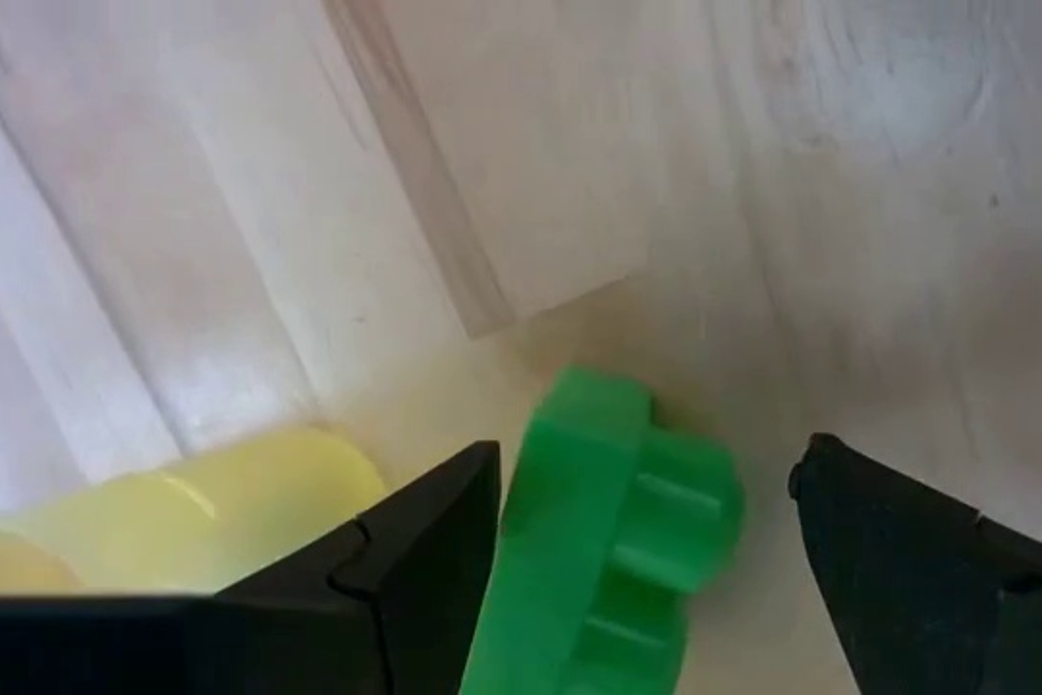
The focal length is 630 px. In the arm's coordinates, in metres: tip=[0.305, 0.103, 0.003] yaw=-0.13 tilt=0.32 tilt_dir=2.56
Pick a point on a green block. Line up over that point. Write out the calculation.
Green block: pixel (620, 522)
Spot straight below the gripper: (648, 462)
Error right in the image ≈ -0.001 m
Error up in the image ≈ -0.006 m
Image right, in the arm's axes = (cos(yaw), sin(yaw)) = (cos(-0.13), sin(-0.13)) = (0.992, -0.130)
Image up, in the arm's axes = (-sin(yaw), cos(yaw)) = (0.130, 0.992)
Move = error right × image right + error up × image up = -0.001 × (0.992, -0.130) + (-0.006) × (0.130, 0.992) = (-0.002, -0.006) m
New position = tip + move = (0.305, 0.103) + (-0.002, -0.006) = (0.303, 0.097) m
Distance to move = √((-0.002)² + (-0.006)²) = 0.006 m
Lined up already (within 0.02 m)? 0.006 < 0.02, so yes
